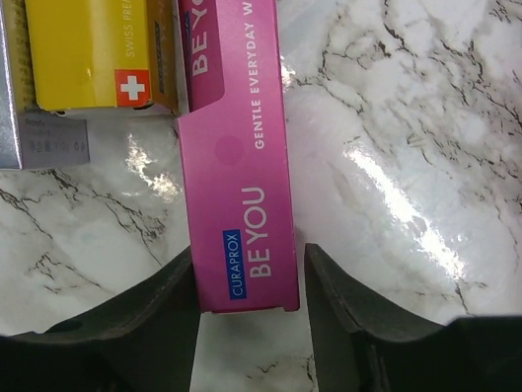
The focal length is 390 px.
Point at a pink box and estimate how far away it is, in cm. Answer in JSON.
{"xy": [232, 133], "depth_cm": 11.2}
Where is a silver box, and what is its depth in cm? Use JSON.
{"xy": [0, 130], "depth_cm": 10.8}
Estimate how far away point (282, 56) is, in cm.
14.7
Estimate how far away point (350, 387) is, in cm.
6.9
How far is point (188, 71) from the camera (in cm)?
12.5
